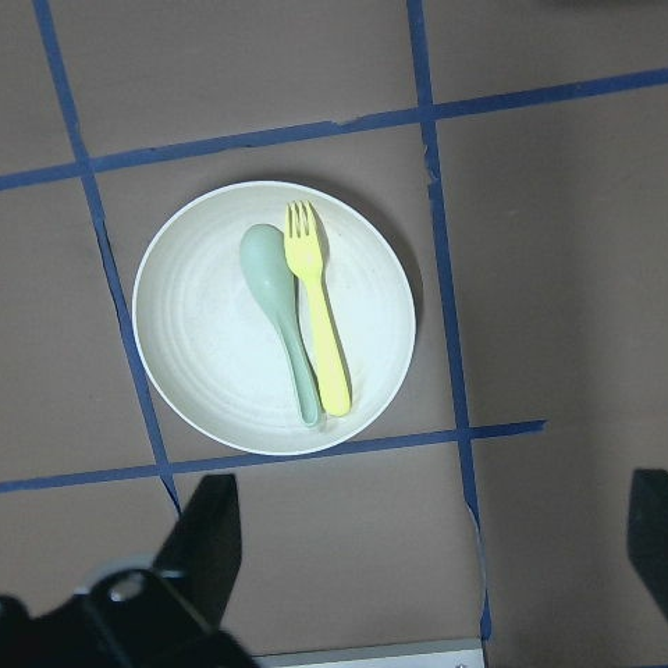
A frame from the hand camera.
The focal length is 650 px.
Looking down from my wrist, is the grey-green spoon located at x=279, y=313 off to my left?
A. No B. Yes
B
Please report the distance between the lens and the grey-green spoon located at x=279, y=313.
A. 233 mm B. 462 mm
B
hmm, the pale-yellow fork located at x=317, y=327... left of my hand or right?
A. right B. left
B
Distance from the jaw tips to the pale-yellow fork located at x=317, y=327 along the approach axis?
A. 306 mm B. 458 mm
A
